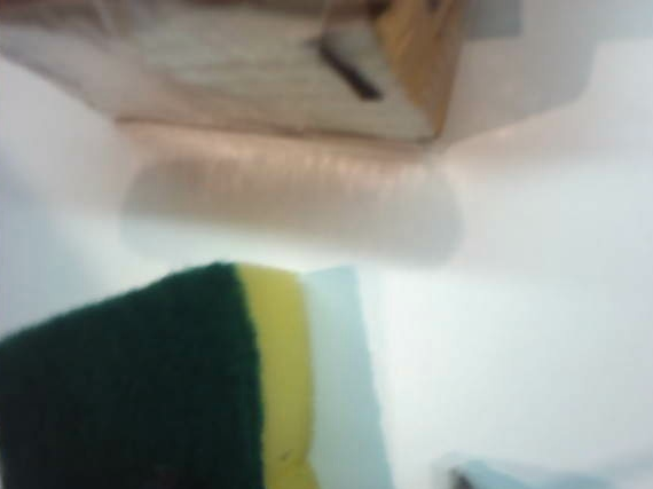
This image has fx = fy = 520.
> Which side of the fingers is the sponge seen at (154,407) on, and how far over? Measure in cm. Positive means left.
3.1
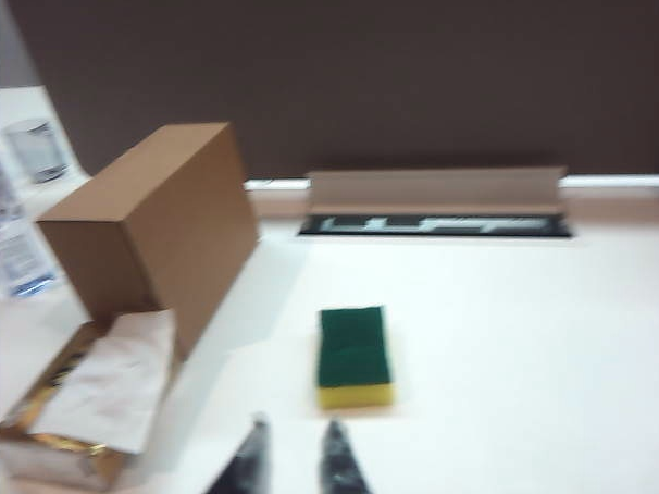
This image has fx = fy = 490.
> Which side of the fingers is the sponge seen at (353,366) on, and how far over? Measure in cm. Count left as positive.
-1.0
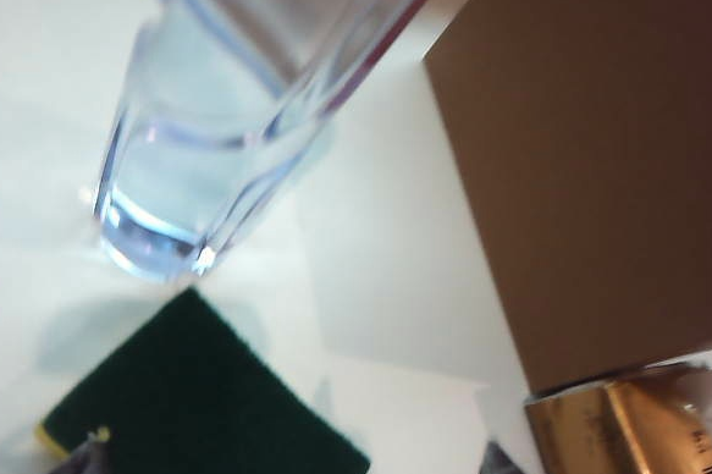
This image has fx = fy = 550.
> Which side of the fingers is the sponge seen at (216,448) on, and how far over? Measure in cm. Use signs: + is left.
3.7
